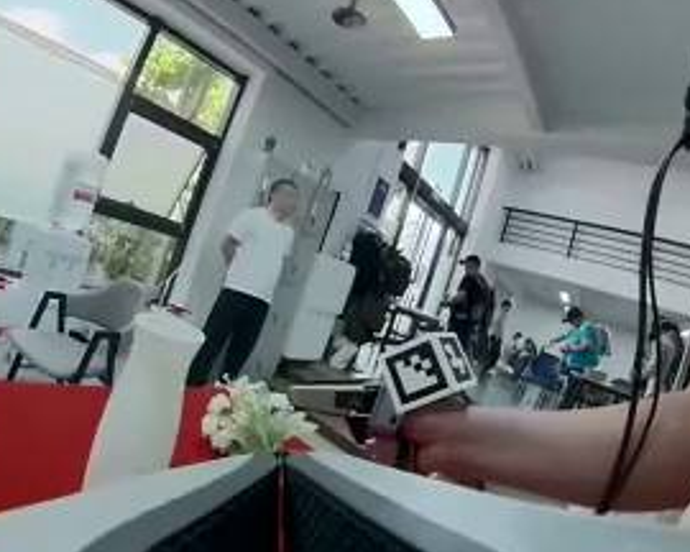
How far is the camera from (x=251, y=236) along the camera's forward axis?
239.4 centimetres

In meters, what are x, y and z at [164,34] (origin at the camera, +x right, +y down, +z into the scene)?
(-1.361, -1.906, 2.498)

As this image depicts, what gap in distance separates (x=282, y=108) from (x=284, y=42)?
0.57 meters

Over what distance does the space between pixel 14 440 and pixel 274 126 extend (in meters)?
3.20

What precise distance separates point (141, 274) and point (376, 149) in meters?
2.85

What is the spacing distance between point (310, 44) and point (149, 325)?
3.25 m

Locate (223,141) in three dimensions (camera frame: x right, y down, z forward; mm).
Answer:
(-1039, -1178, 3133)

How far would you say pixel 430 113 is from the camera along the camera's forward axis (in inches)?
131.73

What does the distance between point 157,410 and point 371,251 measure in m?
3.62

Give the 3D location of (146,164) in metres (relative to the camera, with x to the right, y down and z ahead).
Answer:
(-1.572, -0.899, 2.765)

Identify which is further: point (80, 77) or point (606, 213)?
point (606, 213)

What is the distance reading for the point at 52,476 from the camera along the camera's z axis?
14.53 inches

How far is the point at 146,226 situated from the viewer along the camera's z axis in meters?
2.91

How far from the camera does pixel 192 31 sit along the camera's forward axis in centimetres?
251.6

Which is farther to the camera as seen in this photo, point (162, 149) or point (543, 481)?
point (162, 149)

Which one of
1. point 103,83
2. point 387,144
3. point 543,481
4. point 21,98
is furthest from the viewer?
point 387,144

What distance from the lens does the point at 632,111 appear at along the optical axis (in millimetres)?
2367

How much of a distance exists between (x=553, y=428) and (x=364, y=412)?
0.19 m

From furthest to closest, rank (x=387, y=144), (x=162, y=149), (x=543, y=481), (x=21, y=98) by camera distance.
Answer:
(x=387, y=144)
(x=162, y=149)
(x=21, y=98)
(x=543, y=481)

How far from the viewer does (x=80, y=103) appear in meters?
2.24

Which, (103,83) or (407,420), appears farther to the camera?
(103,83)

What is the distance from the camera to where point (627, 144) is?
2409 mm

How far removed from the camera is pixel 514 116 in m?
2.86
